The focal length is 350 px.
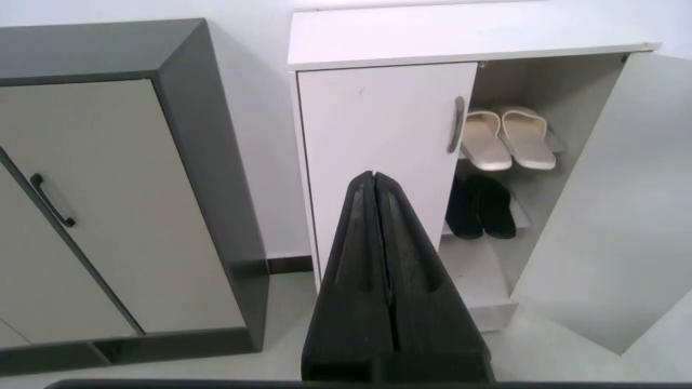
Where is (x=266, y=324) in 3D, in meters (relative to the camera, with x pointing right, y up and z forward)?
(-0.238, -0.373, 1.061)

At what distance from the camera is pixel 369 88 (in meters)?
0.521

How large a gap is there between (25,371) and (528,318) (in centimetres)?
142.3

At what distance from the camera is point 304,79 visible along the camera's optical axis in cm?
50.3

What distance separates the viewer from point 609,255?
0.743 m

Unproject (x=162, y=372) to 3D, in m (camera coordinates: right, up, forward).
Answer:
(-0.489, -0.459, 0.940)

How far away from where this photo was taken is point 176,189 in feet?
1.999

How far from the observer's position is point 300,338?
102.7 centimetres

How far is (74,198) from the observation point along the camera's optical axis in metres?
0.602

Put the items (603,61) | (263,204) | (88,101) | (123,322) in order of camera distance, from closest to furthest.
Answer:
(88,101)
(603,61)
(123,322)
(263,204)

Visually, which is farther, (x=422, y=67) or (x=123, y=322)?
(x=123, y=322)

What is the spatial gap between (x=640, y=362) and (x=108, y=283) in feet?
4.532

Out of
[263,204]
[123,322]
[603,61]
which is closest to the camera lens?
[603,61]

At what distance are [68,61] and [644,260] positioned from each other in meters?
1.099

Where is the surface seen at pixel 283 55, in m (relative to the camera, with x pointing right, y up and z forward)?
(-0.133, 0.312, 0.759)

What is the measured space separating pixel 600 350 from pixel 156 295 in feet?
3.896

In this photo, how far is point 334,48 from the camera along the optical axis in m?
0.532

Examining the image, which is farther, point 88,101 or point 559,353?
point 559,353

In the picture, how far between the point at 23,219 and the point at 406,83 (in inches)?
27.47

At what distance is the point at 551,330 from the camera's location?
3.377 feet

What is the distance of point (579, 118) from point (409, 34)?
368mm

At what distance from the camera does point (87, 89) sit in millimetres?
488

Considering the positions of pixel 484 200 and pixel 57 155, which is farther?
pixel 484 200
